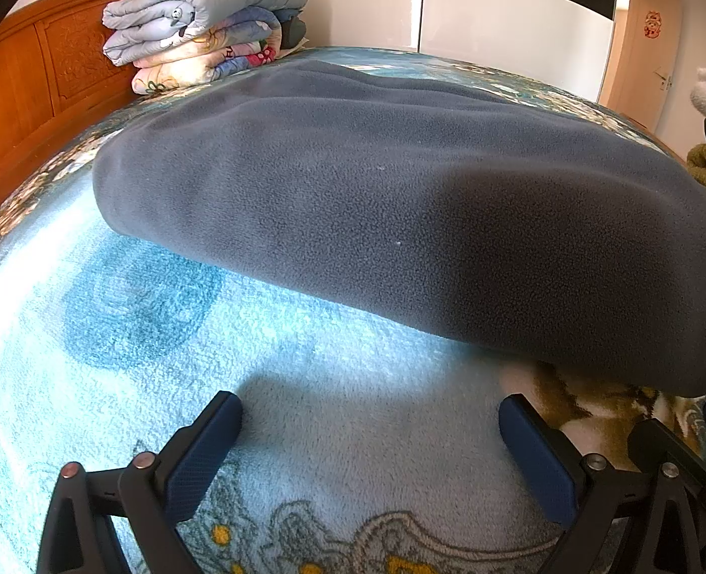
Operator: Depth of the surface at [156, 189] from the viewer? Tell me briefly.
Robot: The z-distance from the camera to the surface at [156, 189] is 13.9 centimeters.
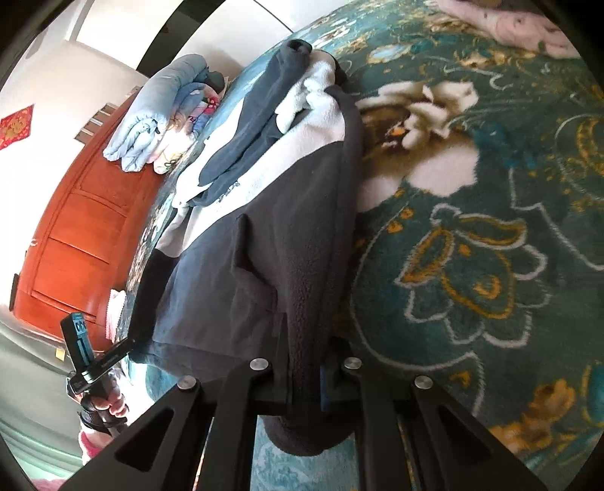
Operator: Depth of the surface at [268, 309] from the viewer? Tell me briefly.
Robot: The z-distance from the camera to the surface at [268, 309] is 16.3 centimeters.
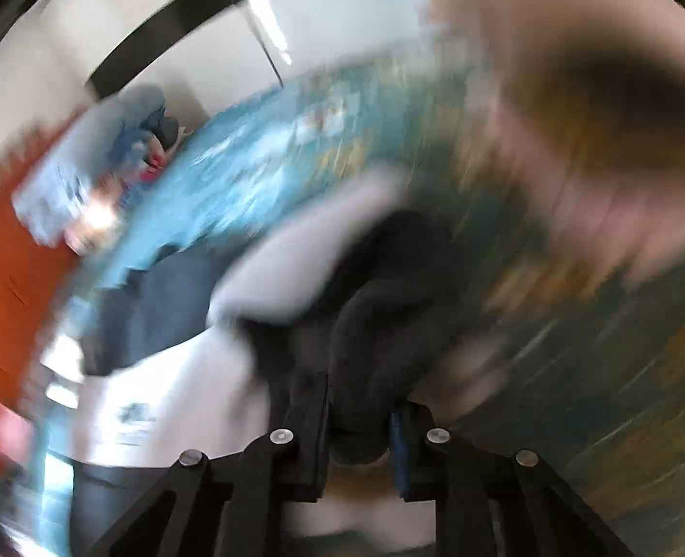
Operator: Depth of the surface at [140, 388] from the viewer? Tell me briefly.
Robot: The z-distance from the camera to the surface at [140, 388] is 26.5 centimeters.
